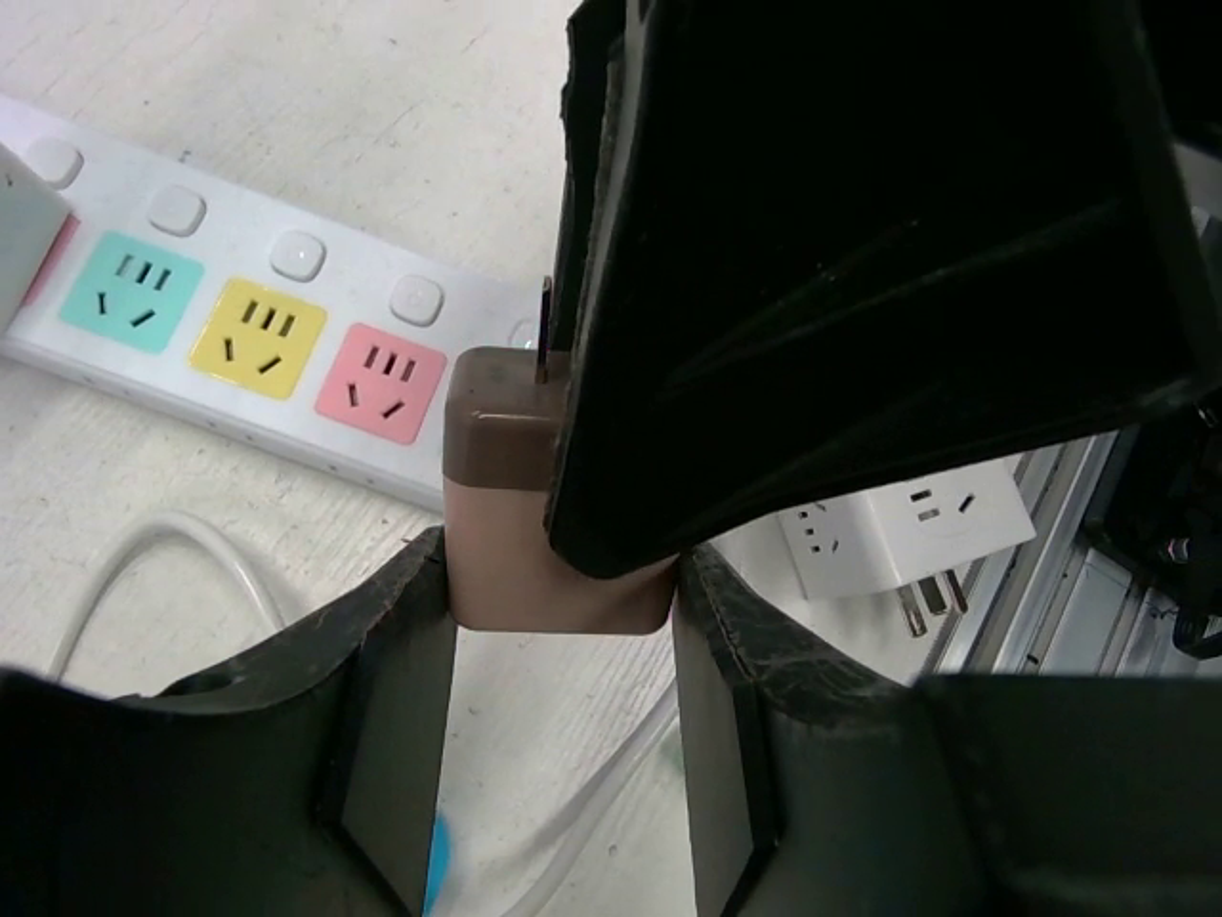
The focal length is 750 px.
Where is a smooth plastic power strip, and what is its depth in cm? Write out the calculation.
Location: (193, 297)
Opposite edges: (194, 420), (274, 199)
Apparent size = √((274 - 194)² + (420 - 199)²) = 235 px
Real size ≈ 7.9 cm
Distance from the camera = focal length × real size / apparent size = 750 × 7.9 / 235 = 25.2 cm
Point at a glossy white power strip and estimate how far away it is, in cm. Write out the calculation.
Location: (121, 182)
Opposite edges: (193, 422), (274, 199)
Apparent size = √((274 - 193)² + (422 - 199)²) = 237 px
Real size ≈ 7.9 cm
Distance from the camera = focal length × real size / apparent size = 750 × 7.9 / 237 = 25.0 cm
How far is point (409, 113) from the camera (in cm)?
30.1
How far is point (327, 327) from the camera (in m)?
0.245
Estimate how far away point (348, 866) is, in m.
0.078
